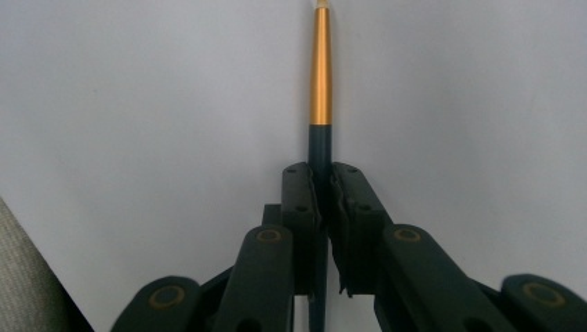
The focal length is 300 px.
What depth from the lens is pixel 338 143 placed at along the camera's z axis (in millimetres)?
106

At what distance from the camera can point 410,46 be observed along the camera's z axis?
0.102 m

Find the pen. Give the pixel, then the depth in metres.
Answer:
(320, 83), 0.101 metres

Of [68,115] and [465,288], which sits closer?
[465,288]

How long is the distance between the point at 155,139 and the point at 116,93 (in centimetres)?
2.0

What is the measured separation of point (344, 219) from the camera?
0.073 metres

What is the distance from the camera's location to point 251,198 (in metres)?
0.112

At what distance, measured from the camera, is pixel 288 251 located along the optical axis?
61 mm

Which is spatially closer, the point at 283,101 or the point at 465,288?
the point at 465,288

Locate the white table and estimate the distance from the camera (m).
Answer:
(139, 104), 0.106 m

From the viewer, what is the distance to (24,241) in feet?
0.387

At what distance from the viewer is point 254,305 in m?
0.048

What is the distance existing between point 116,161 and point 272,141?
5.8 centimetres

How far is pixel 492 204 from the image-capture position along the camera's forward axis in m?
0.112

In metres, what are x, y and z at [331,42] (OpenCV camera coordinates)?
(0.013, -0.042, 0.102)

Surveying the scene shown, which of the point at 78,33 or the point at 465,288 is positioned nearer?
the point at 465,288

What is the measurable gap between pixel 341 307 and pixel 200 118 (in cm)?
8.5

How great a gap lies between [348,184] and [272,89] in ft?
0.148

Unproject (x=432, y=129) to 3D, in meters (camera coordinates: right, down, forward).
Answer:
(0.050, -0.013, 0.107)
